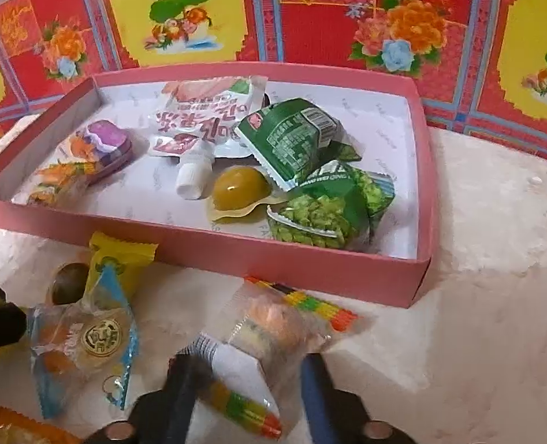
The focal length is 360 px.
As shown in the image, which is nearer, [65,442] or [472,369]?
[65,442]

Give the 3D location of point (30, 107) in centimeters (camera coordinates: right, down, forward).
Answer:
(-27.6, -14.4, 32.8)

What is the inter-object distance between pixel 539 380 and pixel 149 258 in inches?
7.02

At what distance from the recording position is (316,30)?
0.227 m

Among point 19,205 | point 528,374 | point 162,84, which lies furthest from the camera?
point 162,84

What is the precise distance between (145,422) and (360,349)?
0.280 feet

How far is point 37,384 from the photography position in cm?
10.2

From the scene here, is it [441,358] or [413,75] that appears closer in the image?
[441,358]

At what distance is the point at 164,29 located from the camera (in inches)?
9.78

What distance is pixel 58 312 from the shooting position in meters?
0.116

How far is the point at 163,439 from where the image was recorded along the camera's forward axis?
0.068m

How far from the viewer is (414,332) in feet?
0.432

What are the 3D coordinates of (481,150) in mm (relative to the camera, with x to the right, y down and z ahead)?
(149, -55, 221)

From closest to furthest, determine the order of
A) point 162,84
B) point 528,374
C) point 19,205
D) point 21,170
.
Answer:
point 528,374
point 19,205
point 21,170
point 162,84

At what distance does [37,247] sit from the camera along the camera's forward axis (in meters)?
0.176

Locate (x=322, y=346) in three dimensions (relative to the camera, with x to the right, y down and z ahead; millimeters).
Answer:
(19, 47, 129)

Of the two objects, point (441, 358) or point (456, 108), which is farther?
point (456, 108)

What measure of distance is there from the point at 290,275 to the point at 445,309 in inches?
2.75

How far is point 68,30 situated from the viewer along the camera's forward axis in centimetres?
25.4

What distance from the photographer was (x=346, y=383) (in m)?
0.119

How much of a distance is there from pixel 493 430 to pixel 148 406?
124 mm

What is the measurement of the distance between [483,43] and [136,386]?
0.284m

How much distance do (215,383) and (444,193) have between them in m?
0.161
